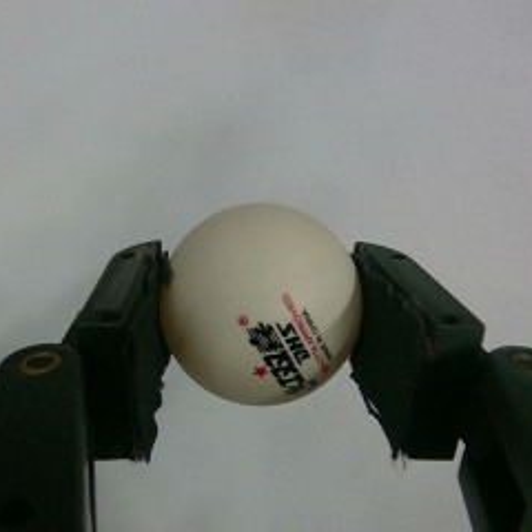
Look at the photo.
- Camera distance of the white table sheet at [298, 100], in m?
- 0.259 m.
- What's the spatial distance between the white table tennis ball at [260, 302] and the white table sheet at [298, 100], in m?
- 0.201 m.
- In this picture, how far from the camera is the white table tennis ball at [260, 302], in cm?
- 8.6 cm.
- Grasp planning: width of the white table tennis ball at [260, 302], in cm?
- 3.8 cm.
